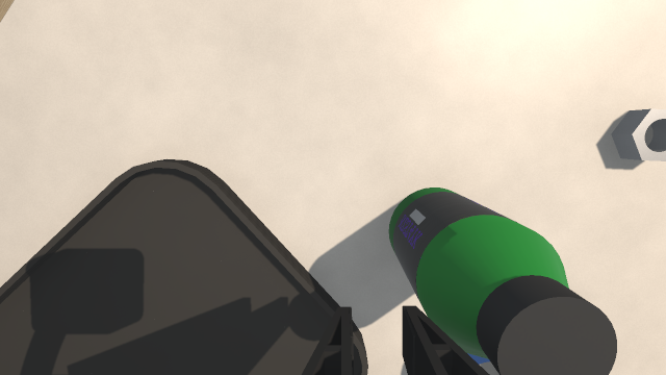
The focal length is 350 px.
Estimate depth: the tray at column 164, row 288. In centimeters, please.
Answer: 19.8
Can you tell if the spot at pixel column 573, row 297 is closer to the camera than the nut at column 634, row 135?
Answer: yes
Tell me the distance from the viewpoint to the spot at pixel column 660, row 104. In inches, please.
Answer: 7.3
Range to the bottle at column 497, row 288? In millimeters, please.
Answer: 97
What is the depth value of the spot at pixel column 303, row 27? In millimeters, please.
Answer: 179
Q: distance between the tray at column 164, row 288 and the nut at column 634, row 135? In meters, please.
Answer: 0.263
